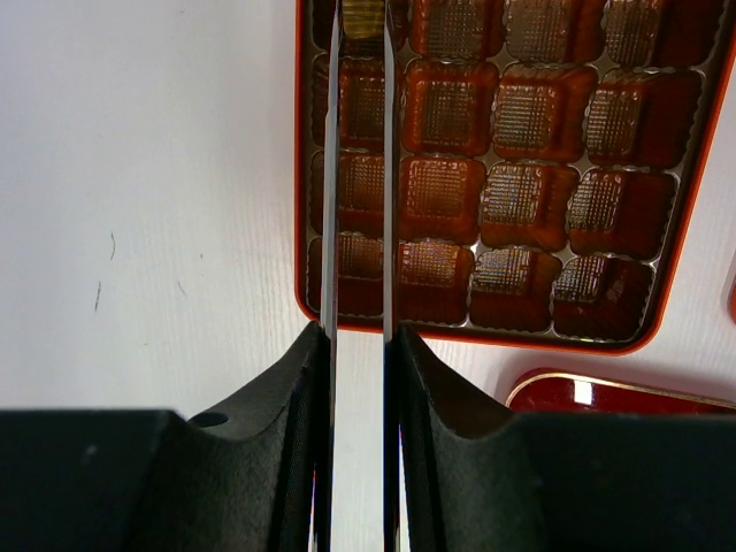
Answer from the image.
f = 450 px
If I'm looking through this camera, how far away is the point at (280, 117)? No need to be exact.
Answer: 26cm
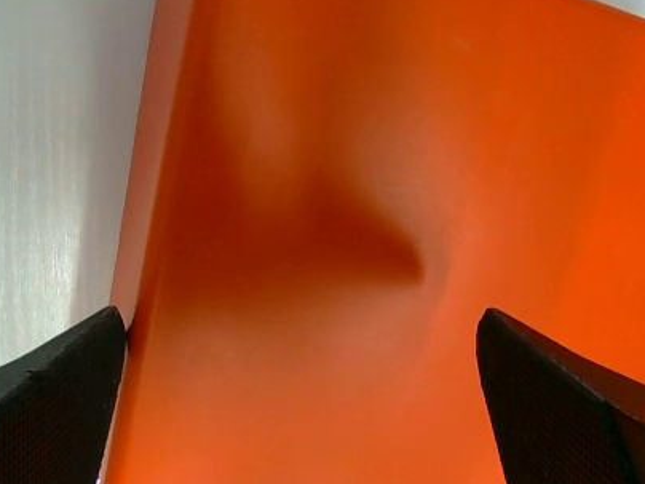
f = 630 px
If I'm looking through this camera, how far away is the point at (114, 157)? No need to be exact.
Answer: 19cm
